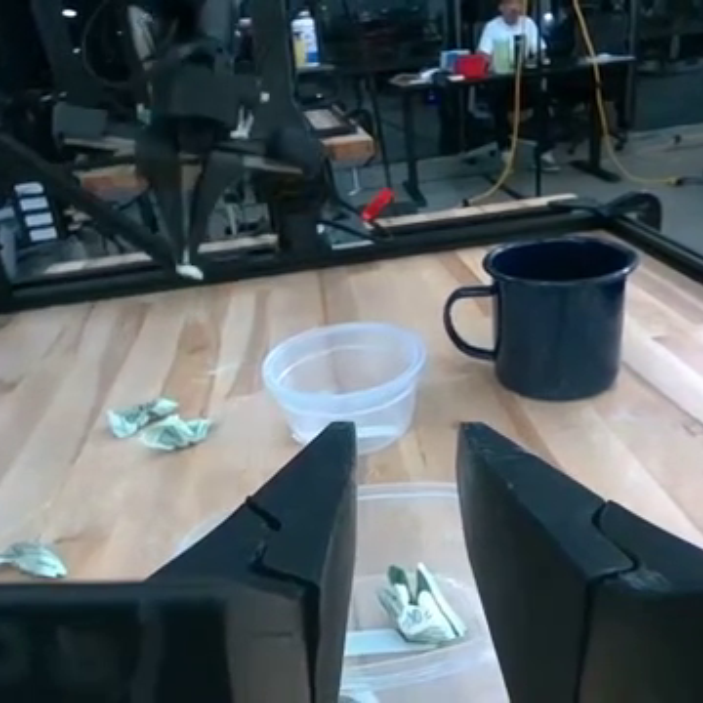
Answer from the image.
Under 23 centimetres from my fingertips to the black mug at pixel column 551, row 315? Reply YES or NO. NO.
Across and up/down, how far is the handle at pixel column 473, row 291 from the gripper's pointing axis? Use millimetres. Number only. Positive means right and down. [70, 64]
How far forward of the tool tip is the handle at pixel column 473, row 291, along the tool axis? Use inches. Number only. 13.6
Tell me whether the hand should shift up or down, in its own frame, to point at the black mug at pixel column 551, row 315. down
